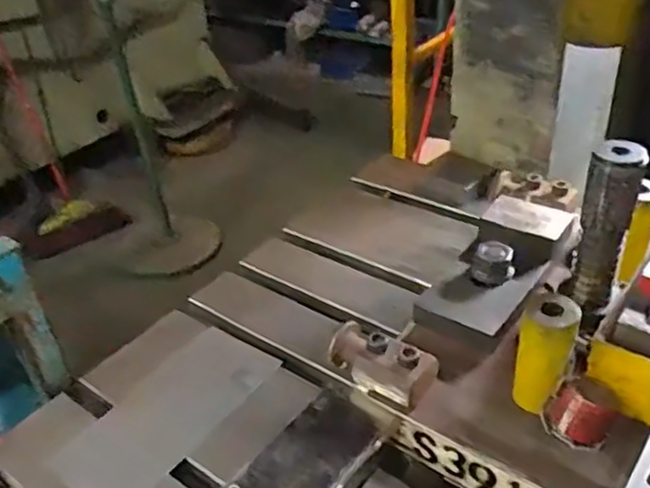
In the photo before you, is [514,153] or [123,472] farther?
[514,153]

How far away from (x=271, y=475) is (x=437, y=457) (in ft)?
0.447

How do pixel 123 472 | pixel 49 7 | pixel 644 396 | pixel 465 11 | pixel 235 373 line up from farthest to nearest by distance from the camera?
pixel 49 7 > pixel 465 11 > pixel 235 373 > pixel 123 472 > pixel 644 396

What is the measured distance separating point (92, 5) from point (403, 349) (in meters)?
1.981

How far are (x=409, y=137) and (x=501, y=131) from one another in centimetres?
33.6

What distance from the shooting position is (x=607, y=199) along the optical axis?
0.519 metres

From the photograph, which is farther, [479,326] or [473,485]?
[479,326]

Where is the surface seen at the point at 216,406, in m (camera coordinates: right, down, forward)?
(-0.124, 0.185, 0.741)

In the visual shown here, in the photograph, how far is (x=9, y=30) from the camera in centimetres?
254.8

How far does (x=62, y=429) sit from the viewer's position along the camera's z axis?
0.726 meters

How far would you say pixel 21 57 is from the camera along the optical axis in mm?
2611

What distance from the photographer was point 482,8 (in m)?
0.950

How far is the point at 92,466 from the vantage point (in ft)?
2.262

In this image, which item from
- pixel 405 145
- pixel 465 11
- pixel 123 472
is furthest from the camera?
pixel 405 145

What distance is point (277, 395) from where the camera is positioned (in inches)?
29.73

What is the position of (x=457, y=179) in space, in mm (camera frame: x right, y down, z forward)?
(225, -109, 1125)

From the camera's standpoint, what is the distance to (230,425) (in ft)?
2.403

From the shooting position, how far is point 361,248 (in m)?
1.122

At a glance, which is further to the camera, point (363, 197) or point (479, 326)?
point (363, 197)

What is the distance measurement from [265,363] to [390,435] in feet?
0.846

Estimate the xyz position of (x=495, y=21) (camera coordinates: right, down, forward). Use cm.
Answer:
(24.2, -31.7, 95.1)

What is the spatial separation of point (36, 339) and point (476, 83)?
78.9 cm

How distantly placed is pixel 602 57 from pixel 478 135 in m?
0.259
